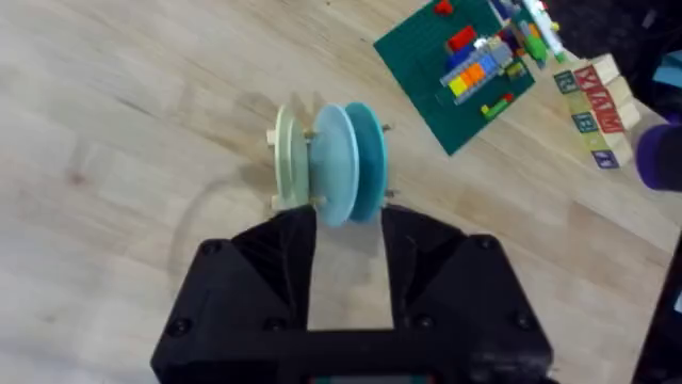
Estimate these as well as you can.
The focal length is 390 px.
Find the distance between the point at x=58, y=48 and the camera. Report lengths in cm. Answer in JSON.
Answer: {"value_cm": 35.4}
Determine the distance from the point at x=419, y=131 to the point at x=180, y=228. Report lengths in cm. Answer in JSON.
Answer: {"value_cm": 28.1}
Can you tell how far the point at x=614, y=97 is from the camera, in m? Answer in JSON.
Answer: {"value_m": 0.469}
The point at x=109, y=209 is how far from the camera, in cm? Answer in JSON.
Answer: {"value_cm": 36.7}
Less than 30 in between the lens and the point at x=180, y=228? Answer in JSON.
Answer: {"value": true}
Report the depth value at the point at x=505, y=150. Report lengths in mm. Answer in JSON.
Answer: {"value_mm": 495}
